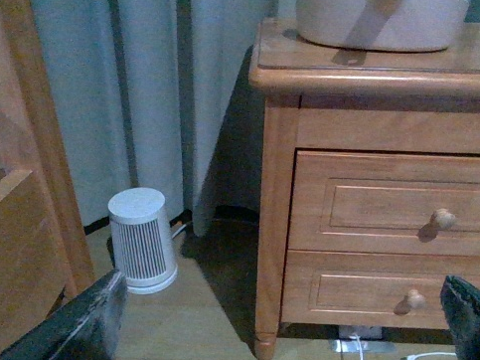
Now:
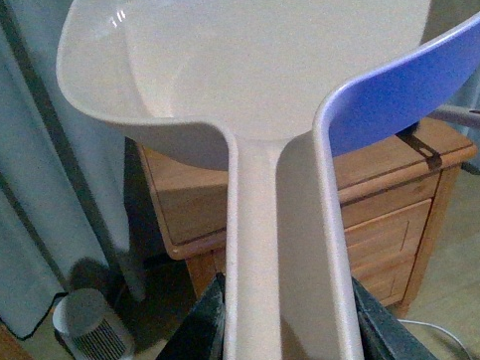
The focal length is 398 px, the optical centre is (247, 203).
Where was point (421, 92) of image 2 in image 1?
out of view
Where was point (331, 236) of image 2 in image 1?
moved
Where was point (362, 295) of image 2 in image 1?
on the gripper
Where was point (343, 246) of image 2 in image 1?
moved
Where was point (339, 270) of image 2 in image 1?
moved
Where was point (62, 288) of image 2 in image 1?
hidden
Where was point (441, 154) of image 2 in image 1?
out of view
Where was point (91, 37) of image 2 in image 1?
out of view
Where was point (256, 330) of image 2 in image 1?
out of view
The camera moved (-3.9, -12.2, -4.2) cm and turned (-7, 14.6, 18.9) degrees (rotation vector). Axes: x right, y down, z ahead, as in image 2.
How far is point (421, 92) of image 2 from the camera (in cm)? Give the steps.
Match in image 1: out of view, so can't triangulate
Depth by eye: about 11.4 cm
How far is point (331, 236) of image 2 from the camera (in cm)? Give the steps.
Match in image 1: it moved, so can't triangulate
Depth by eye: about 8.6 cm
